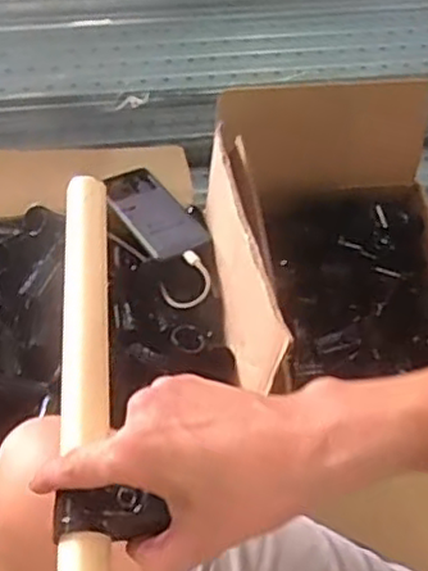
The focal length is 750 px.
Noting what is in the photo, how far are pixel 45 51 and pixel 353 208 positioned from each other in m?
0.53

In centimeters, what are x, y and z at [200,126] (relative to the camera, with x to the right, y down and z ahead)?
(-2.1, -25.5, 118.5)

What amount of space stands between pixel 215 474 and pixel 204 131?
2.980ft

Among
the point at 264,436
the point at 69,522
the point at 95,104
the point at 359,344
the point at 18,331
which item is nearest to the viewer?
the point at 264,436

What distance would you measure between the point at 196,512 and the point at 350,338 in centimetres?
56.2

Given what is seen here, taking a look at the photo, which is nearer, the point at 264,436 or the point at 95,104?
the point at 264,436

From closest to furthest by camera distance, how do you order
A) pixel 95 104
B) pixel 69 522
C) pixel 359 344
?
pixel 69 522, pixel 359 344, pixel 95 104

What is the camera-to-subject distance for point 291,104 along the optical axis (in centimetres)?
86.1

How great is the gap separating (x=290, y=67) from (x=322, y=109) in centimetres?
33.3

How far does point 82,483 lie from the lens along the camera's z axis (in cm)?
37.6

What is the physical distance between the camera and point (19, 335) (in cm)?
76.4

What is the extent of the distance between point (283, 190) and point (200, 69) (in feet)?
1.00

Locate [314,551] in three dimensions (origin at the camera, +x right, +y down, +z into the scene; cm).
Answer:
(5.9, 15.8, 47.4)

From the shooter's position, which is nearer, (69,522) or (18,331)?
(69,522)

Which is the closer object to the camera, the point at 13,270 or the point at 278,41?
the point at 13,270

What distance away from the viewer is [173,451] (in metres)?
0.35

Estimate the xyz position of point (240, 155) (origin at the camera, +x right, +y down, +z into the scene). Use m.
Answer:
(0.028, -0.137, 0.790)

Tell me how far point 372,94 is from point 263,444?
0.61m

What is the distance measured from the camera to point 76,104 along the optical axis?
1100mm

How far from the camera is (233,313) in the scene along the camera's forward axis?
0.78m

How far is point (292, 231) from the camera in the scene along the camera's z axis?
0.94 meters

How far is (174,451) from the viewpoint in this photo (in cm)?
35.0

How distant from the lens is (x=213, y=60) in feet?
3.79
